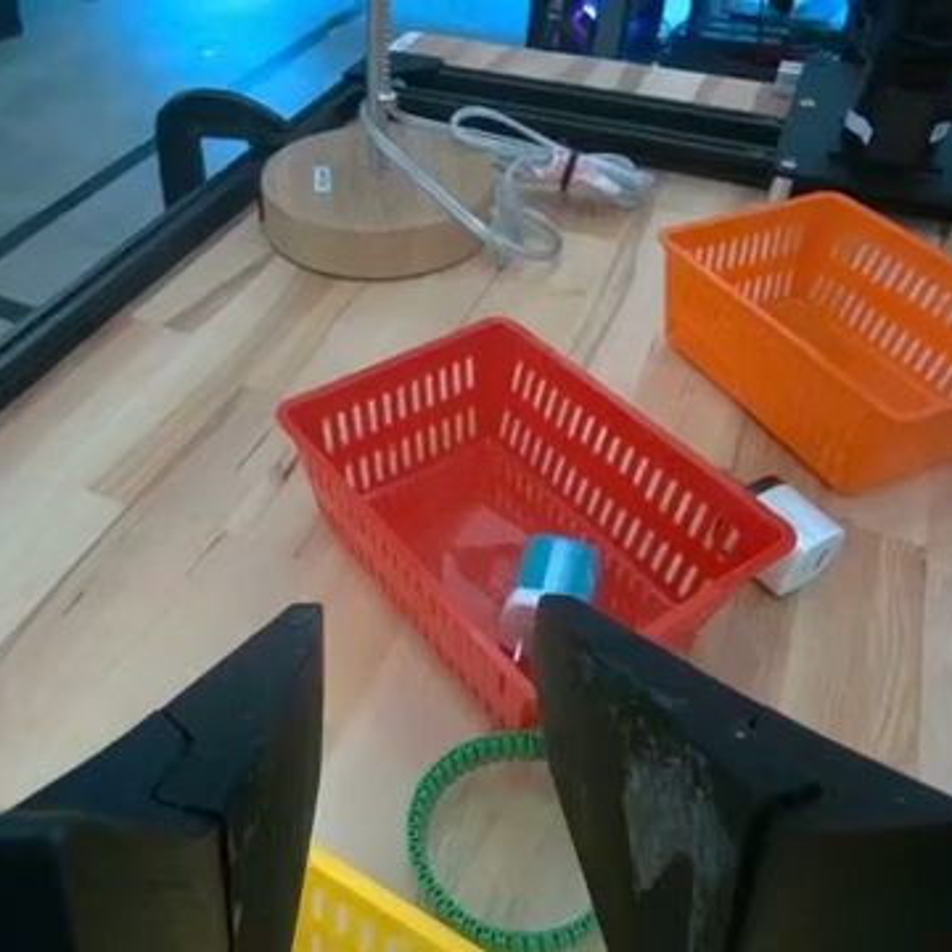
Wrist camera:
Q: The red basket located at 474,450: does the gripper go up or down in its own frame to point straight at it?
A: Down
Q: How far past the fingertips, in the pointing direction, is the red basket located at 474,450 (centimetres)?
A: 26.9 centimetres
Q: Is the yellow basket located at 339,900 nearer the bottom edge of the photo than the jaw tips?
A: Yes
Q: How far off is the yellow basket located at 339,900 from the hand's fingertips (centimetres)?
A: 12.4 centimetres
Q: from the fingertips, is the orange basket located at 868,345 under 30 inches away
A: Yes
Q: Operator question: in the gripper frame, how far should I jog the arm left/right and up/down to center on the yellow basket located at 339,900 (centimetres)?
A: Left by 1.5 centimetres, down by 10.7 centimetres
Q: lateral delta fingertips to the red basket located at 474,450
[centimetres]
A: Right by 4.0 centimetres
